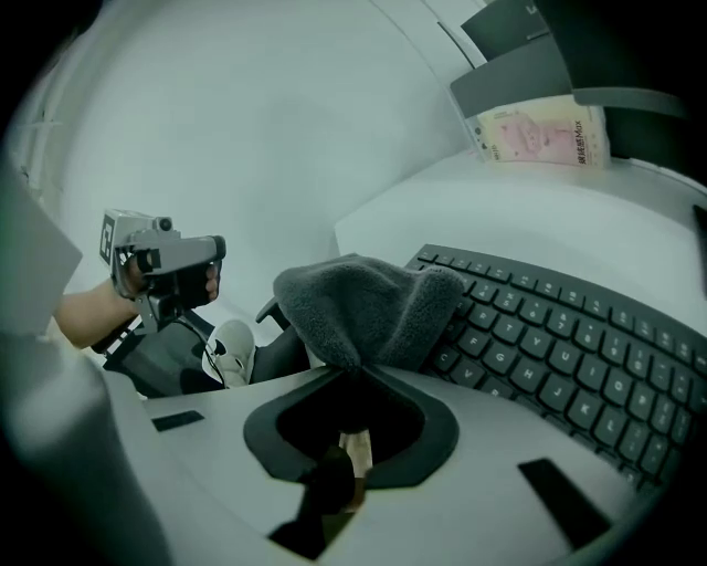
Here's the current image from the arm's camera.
Q: Check if point (x=398, y=335) is closer to camera than point (x=291, y=152).
A: Yes.
Q: depth of point (x=491, y=262)
Answer in meters.
A: 0.118 m.
Q: Point (x=420, y=243) nearer to the lens than point (x=307, y=255)?
A: Yes.
Q: Which lies at the greater depth: point (x=382, y=249) or point (x=298, y=304)?
A: Point (x=382, y=249).
